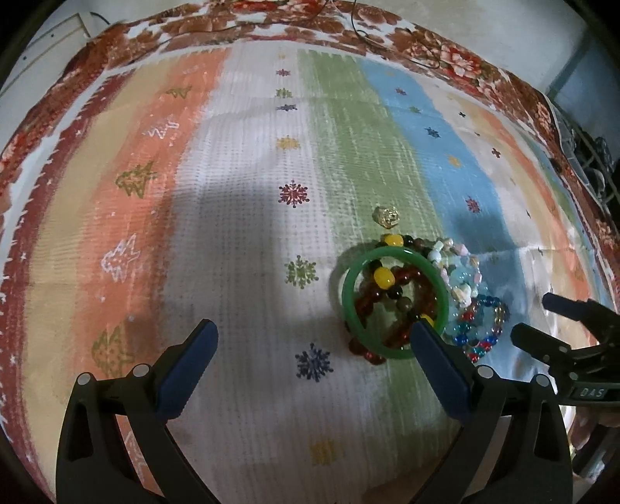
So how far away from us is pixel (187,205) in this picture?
Pixel (187,205) sits about 0.150 m away.
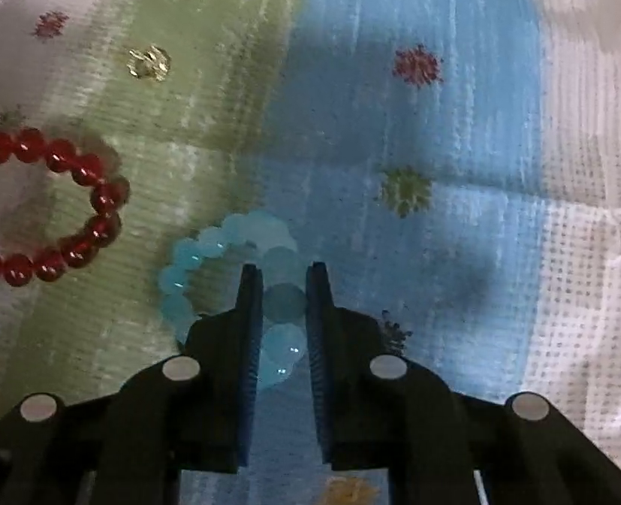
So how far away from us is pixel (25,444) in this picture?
Pixel (25,444) sits about 0.059 m away.
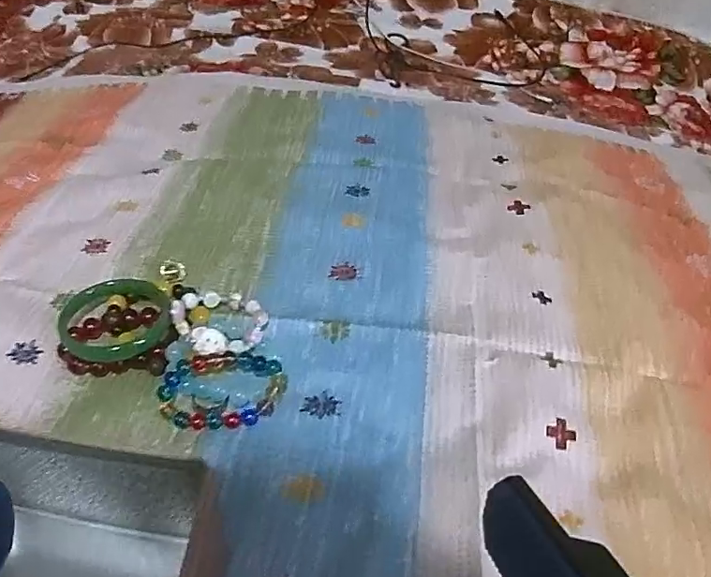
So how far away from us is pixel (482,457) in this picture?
Pixel (482,457) sits about 0.295 m away.
